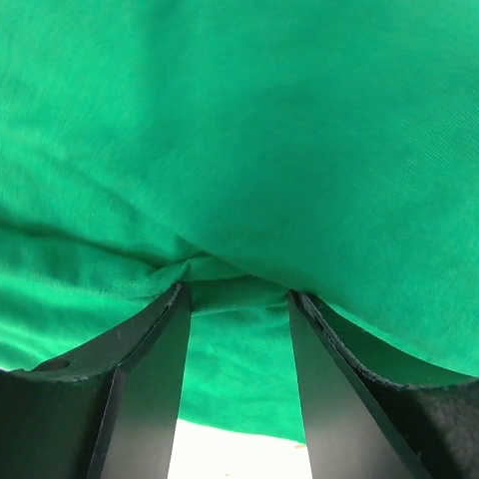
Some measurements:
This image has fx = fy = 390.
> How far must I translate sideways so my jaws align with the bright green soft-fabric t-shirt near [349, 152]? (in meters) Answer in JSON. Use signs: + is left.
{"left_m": -0.033}
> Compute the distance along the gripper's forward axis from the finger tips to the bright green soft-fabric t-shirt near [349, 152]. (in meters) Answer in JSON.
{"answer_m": 0.014}
